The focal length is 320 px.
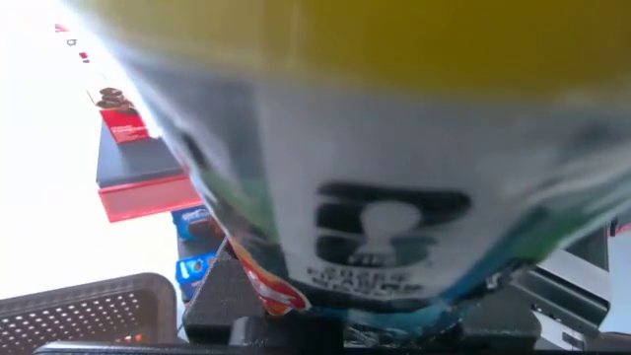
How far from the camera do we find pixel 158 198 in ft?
1.20

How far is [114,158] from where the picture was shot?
393 millimetres

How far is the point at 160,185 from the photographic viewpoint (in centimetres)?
35.8
